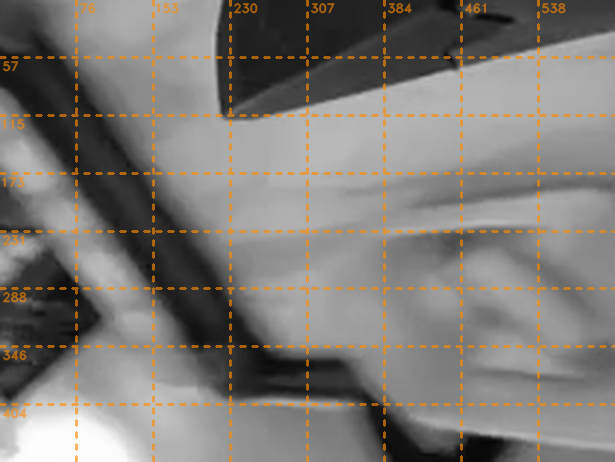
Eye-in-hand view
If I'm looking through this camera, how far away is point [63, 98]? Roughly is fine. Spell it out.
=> Twenty-five inches.
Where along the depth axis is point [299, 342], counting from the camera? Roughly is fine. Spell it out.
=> Twenty-six inches.
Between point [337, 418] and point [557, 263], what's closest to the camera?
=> Point [557, 263].
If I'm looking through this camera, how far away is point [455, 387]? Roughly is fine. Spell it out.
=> Twenty inches.
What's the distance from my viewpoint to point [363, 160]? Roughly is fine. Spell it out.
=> Twenty inches.
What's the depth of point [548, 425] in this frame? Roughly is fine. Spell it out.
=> Eighteen inches.
